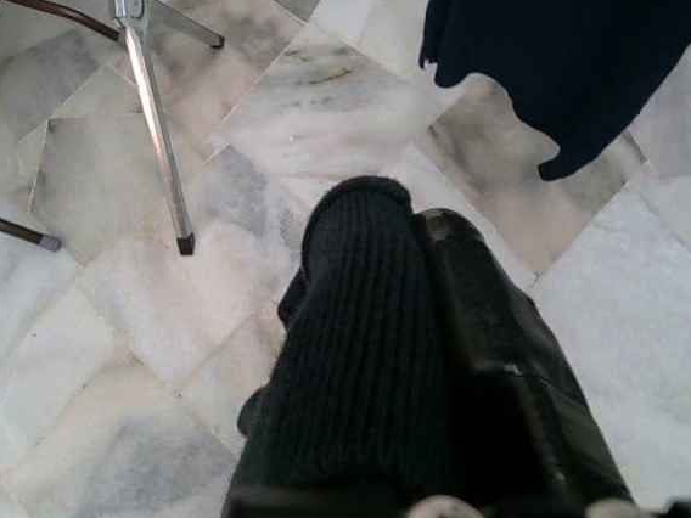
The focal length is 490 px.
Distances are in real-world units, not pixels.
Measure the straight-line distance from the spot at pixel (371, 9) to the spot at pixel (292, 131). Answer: That's roughly 333 mm.
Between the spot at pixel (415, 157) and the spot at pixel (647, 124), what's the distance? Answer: That's roughly 408 mm.
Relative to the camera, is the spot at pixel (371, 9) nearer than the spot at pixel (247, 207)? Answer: No.
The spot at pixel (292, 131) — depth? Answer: I'd say 898 mm.
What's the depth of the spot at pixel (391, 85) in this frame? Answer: I'd say 925 mm.
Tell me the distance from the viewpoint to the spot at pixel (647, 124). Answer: Around 866 mm.
